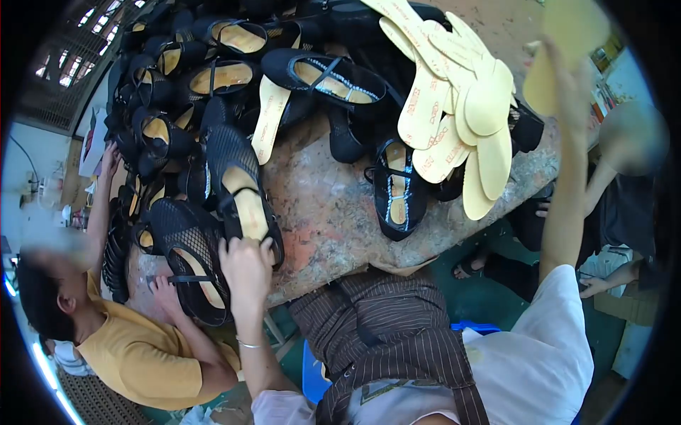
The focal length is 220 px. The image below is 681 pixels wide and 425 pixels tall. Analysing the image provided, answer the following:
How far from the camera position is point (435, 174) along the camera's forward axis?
242 mm

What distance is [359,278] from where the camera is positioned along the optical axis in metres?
0.509

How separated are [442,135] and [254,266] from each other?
1.051 ft

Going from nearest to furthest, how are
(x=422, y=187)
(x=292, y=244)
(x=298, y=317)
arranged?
(x=422, y=187), (x=292, y=244), (x=298, y=317)

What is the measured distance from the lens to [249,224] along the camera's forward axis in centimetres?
38.6

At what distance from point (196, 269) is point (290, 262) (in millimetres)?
195

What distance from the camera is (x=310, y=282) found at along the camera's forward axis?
43.6cm

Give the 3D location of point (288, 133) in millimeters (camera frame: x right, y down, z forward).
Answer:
(-103, -181, 448)

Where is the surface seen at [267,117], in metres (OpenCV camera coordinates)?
(-0.131, -0.188, 0.374)

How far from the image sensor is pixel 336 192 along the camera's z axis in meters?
0.425

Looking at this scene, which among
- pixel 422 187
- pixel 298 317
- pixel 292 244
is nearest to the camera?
pixel 422 187

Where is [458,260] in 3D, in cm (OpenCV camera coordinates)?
(62.3, 23.0, 96.7)

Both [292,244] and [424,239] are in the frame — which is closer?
[424,239]

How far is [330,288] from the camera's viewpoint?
0.513m

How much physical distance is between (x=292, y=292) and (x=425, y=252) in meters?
0.286

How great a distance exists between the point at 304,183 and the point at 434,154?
272 millimetres

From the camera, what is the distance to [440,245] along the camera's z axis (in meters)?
0.376

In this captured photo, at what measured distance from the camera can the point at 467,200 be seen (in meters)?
0.255

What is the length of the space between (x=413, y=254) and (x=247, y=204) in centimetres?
31.9

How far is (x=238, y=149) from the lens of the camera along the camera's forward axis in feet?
1.076

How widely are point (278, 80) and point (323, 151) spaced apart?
0.566ft
